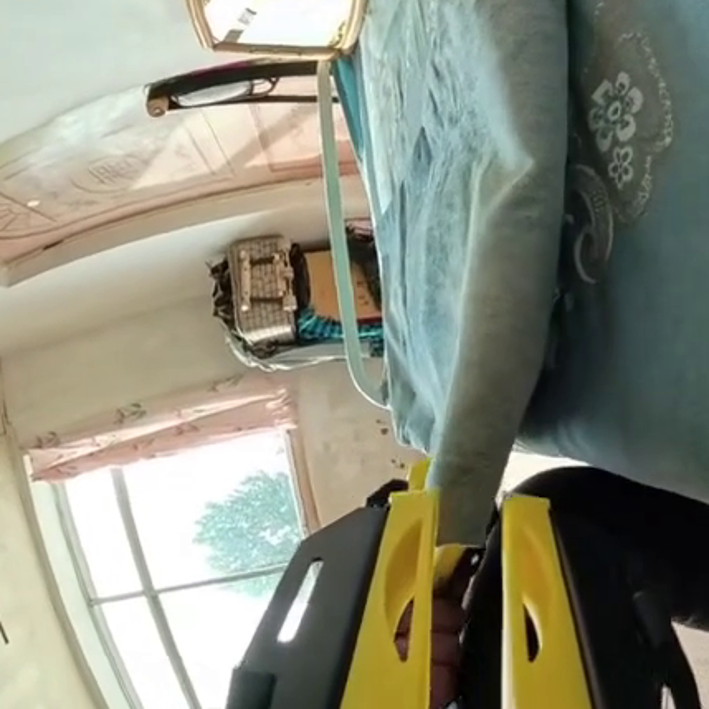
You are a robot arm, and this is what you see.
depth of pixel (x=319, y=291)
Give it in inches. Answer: 105.0
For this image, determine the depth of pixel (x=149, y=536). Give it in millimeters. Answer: 3440
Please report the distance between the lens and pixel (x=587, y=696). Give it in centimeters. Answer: 5.0
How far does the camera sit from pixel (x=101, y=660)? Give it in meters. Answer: 3.265
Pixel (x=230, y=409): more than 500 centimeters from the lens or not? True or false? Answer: false
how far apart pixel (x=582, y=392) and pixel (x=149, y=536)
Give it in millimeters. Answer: 3922
